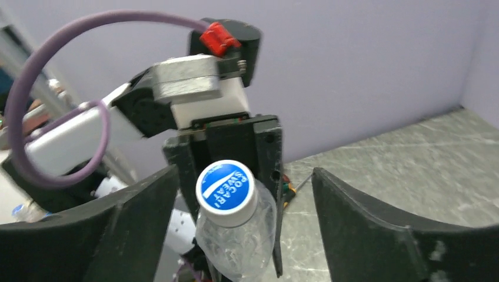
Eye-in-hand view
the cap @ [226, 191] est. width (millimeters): 29
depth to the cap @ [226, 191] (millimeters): 125
